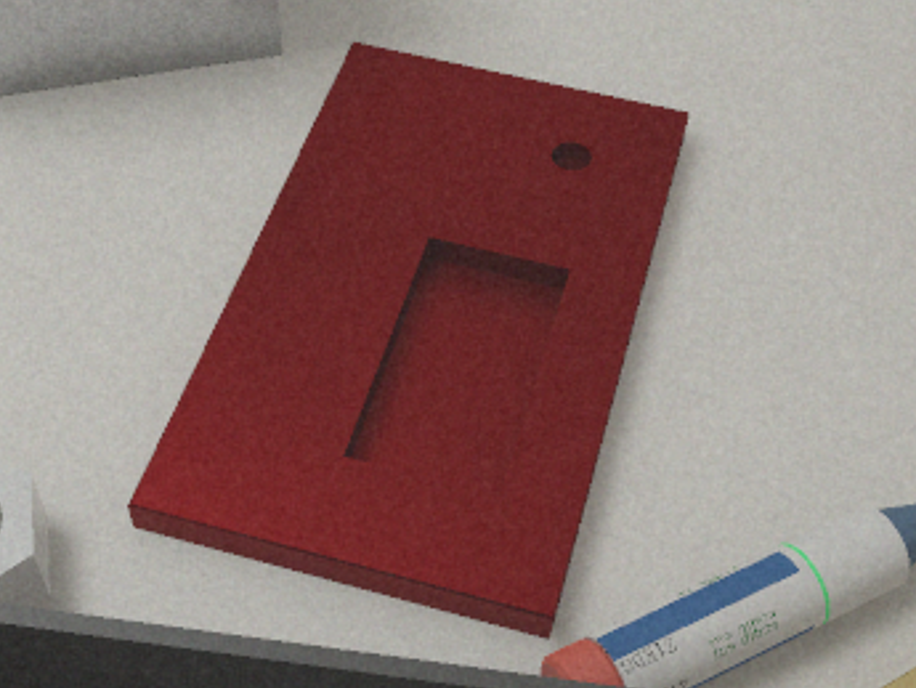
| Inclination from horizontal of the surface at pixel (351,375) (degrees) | 0° |
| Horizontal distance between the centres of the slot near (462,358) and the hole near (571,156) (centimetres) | 6.8 centimeters |
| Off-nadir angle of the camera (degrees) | 38° |
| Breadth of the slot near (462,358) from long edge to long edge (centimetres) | 3.3 centimeters |
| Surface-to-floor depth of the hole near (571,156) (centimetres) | 0.5 centimeters |
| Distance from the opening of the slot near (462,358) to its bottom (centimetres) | 0.7 centimeters |
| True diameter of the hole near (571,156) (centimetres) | 1.0 centimeters |
